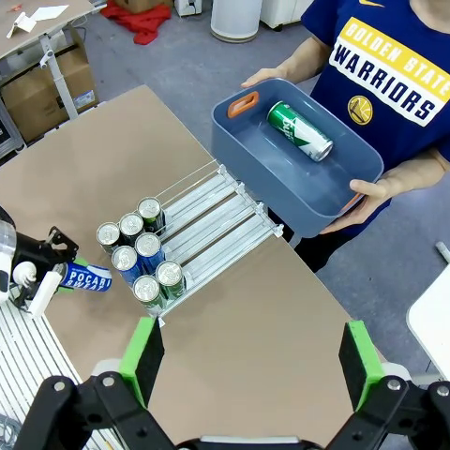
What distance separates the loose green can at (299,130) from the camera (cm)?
I'd say 66cm.
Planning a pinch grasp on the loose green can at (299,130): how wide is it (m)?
Something like 0.05m.
